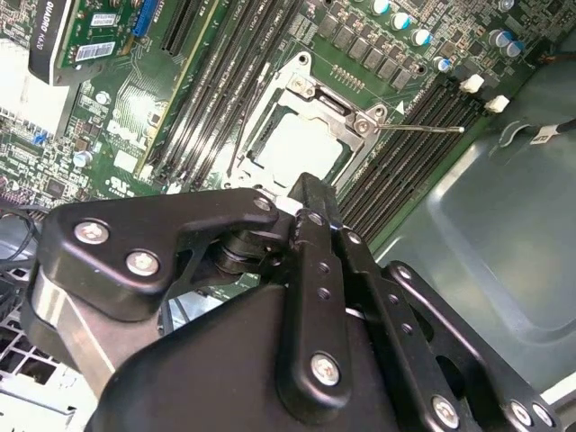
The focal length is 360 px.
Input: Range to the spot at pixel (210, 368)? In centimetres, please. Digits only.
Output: 6.1
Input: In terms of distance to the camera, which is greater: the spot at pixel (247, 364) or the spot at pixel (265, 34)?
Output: spot at pixel (265, 34)
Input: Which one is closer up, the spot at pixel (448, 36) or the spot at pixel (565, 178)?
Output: spot at pixel (565, 178)
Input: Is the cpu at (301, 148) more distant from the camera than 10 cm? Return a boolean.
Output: true
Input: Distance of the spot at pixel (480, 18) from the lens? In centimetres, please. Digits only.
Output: 19.7
